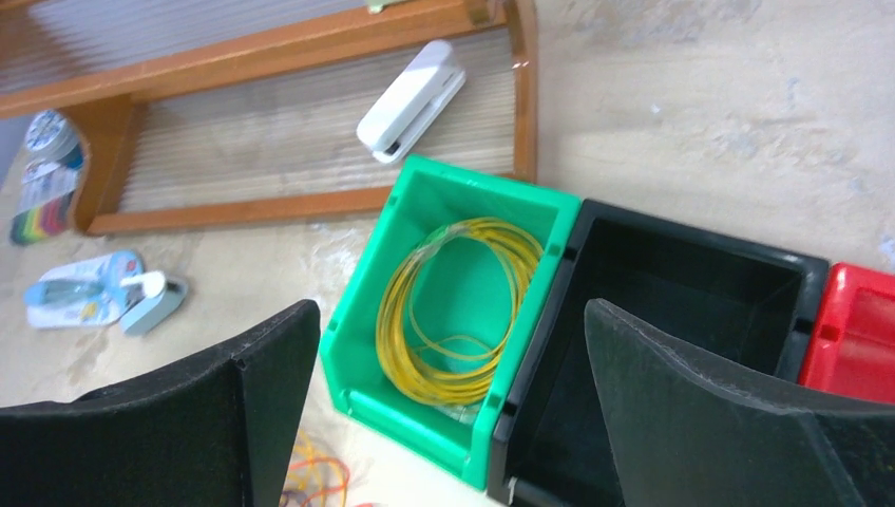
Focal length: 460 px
Is the black bin at pixel x=725, y=290 less or more of a hazard to an arm working on the left side of the view than to one on the right? Less
If the arm reached for the image centre instead of the black bin at pixel x=725, y=290, which way would it be off from the black bin at pixel x=725, y=290, left or right? Left
